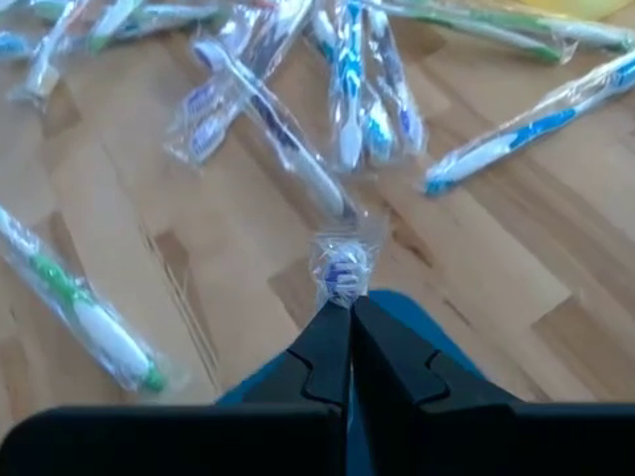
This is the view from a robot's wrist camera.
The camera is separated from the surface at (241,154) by 28 centimetres.
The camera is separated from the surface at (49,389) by 22 centimetres.
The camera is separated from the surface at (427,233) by 24 centimetres.
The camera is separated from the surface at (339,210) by 26 centimetres.
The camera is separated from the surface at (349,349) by 8 centimetres.
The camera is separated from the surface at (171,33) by 36 centimetres.
